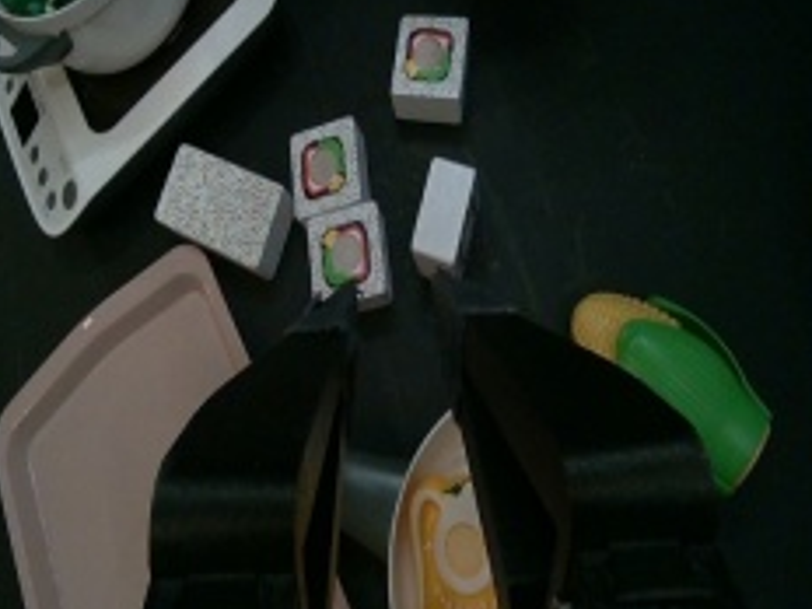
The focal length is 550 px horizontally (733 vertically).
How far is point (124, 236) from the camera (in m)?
0.332
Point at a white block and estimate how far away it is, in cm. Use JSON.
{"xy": [239, 215], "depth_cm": 29.3}
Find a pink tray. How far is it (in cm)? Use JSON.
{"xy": [78, 449], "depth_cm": 30.2}
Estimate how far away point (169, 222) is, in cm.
30.4
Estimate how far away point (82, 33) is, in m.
0.279
